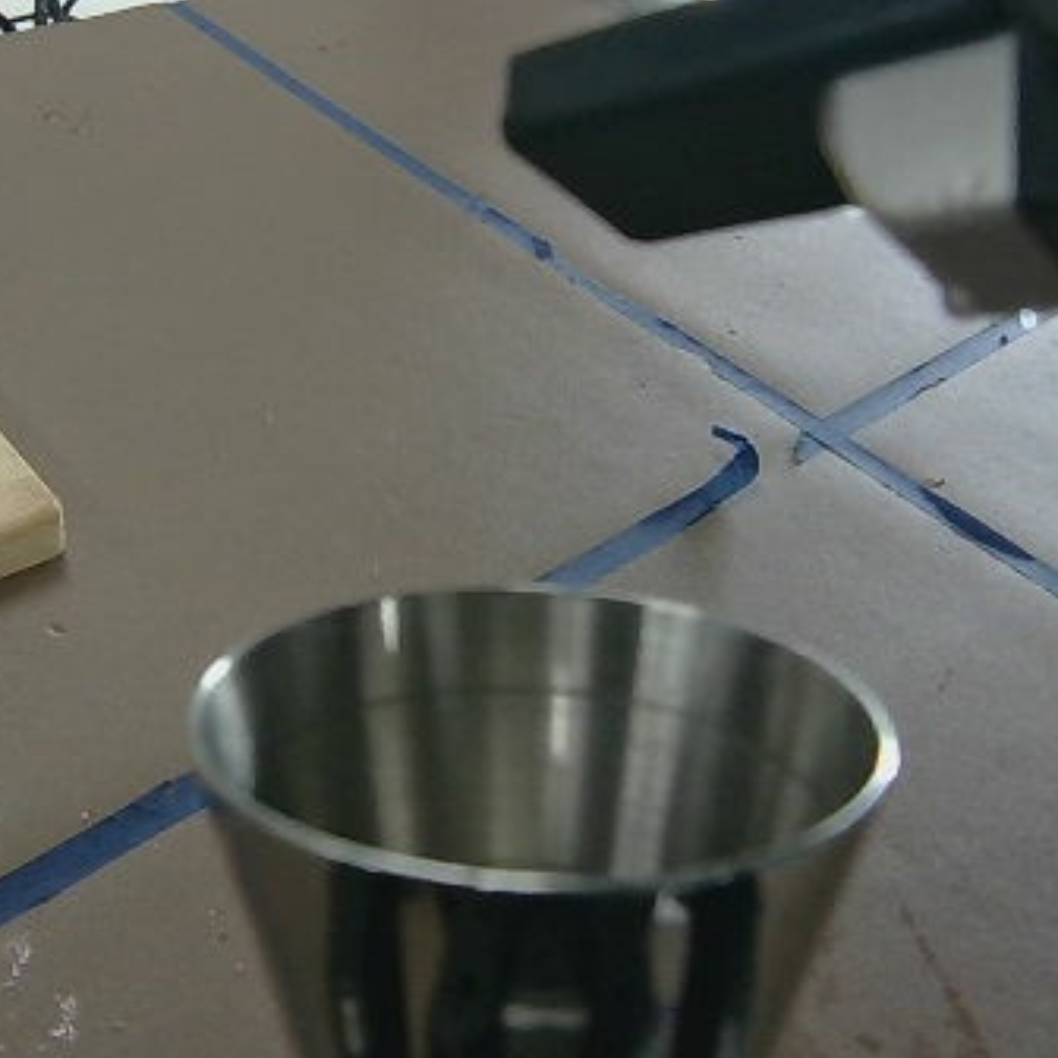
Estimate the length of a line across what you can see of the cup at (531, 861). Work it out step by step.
Physical size ≈ 4.7 cm
Endpoints: (231, 861), (848, 861)
Apparent size = 848 - 231 = 617 px
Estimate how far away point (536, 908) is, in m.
0.102
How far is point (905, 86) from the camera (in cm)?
9.2
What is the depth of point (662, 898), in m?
0.102
